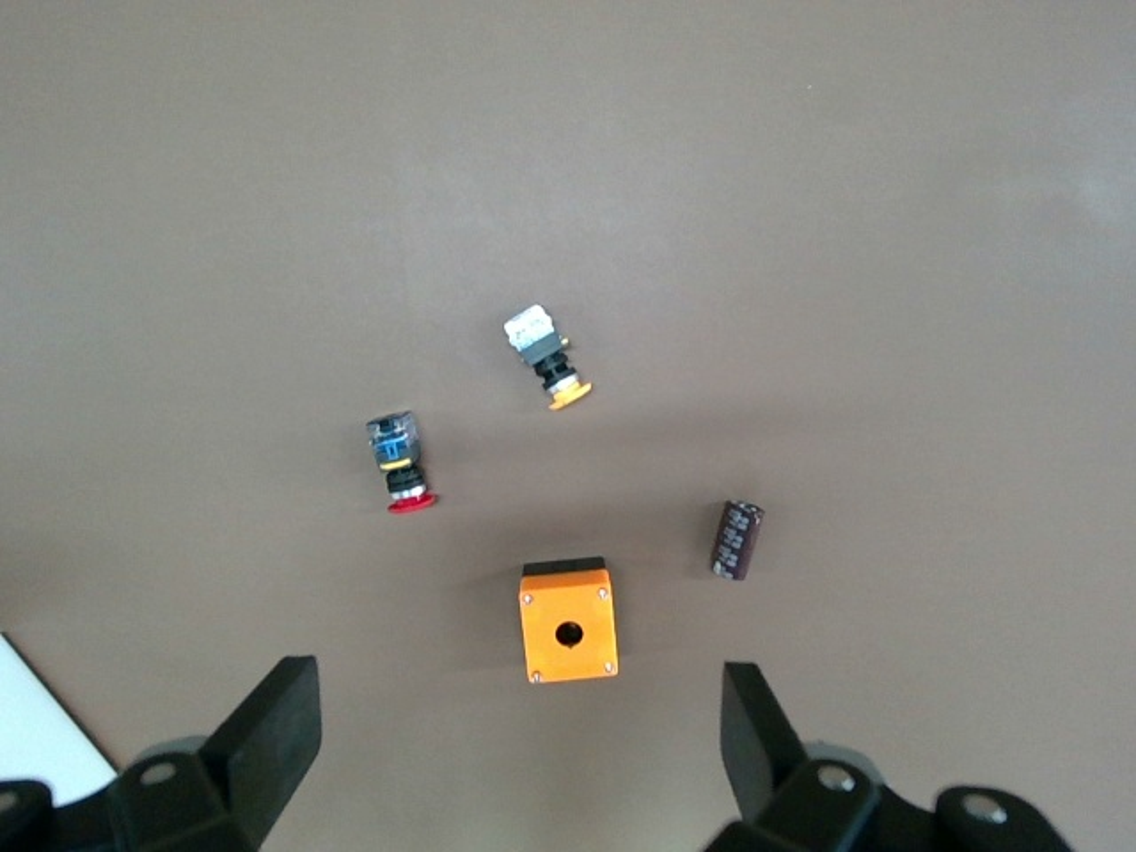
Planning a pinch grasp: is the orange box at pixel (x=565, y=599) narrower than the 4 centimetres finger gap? no
